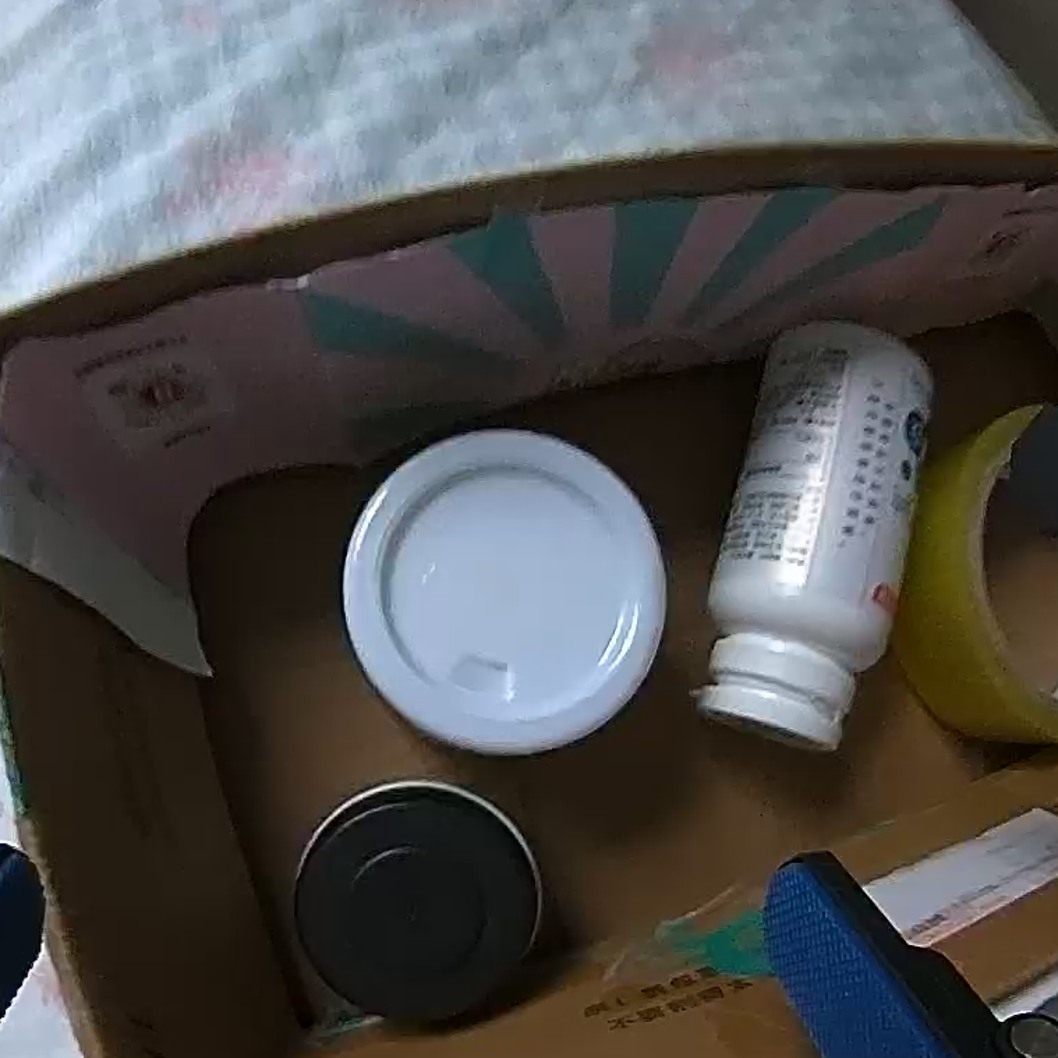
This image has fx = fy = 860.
Operator: Up or down in the image: which way must the black-lidded jar seen at column 418, row 919 move to reach the white-lidded jar seen at column 502, row 591?
[A] down
[B] up
Robot: B
Operator: If someone slid the black-lidded jar seen at column 418, row 919 over to the yellow tape roll, would it travel up or down in the frame?
[A] up
[B] down
Robot: A
Operator: Imagine someone sliding the white bottle over to the white-lidded jar seen at column 502, row 591. Right or left, in the image?
[A] left
[B] right
Robot: A
Operator: which direction does the yellow tape roll need to be dragged to reach the black-lidded jar seen at column 418, row 919, right or left?
[A] right
[B] left
Robot: B
Operator: is the white bottle down or up from the black-lidded jar seen at column 418, row 919 in the frame
[A] down
[B] up
Robot: B
Operator: Is the white-lidded jar seen at column 502, row 591 small enough across to fit between gripper fingers set to 10 cm?
[A] Yes
[B] No
Robot: A
